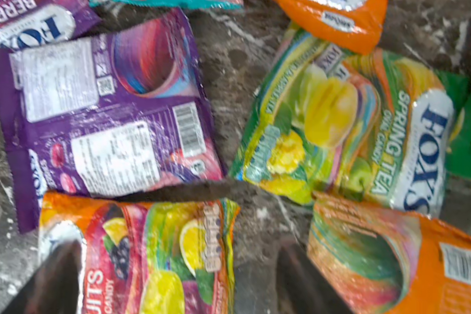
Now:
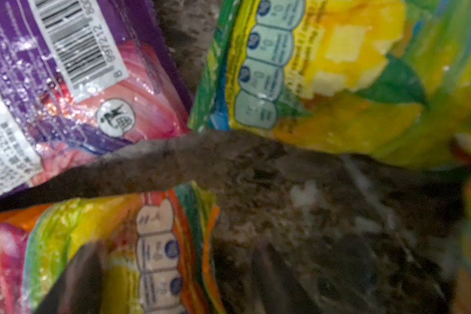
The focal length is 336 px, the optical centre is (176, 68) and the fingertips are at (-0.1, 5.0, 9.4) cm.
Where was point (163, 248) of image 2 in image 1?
[214, 221]
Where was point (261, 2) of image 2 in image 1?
[261, 136]
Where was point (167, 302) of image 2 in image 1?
[214, 241]
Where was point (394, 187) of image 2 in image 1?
[294, 213]
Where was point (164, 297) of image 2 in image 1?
[213, 239]
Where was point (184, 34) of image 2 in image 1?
[222, 136]
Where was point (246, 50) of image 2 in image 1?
[253, 151]
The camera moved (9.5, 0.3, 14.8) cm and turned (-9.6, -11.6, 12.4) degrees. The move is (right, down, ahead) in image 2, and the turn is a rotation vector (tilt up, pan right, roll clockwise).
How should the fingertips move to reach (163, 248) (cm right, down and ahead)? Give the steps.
Match in image 1: (214, 221)
Lens distortion: small
Corrected for the turn = (214, 221) rotated by (9.6, 11.6, -12.4) degrees = (307, 145)
Parallax in x = 307 - 163 = 144 px
Pixels from centre = 307 - 176 = 131 px
Depth = (focal length * move right - pixels from centre * move ahead) / parallax = (336 * 9.5 - 131 * 14.8) / 144 = (3192 - 1938.8) / 144 = 1253.2 / 144 = 8.7 cm
Right of the camera ~ -0.3 cm
Down from the camera ~ 4.4 cm
Offset = (right, down, depth) - fingertips = (-0.3, 4.4, 8.7) - (-0.1, 5.0, 9.4) = (-0.2, -0.6, -0.7) cm
Between the fingers? yes
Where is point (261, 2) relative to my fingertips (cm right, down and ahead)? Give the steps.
Match in image 1: (261, 136)
Lens distortion: small
Corrected for the turn = (261, 136) rotated by (9.6, 11.6, -12.4) degrees = (344, 53)
Parallax in x = 344 - 261 = 83 px
Pixels from centre = 344 - 176 = 168 px
Depth = (focal length * move right - pixels from centre * move ahead) / parallax = (336 * 9.5 - 168 * 14.8) / 83 = (3192 - 2486.4) / 83 = 705.6 / 83 = 8.5 cm
Right of the camera ~ 2.1 cm
Down from the camera ~ -1.5 cm
Offset = (right, down, depth) - fingertips = (2.1, -1.5, 8.5) - (-0.1, 5.0, 9.4) = (2.2, -6.5, -0.9) cm
Between the fingers? no
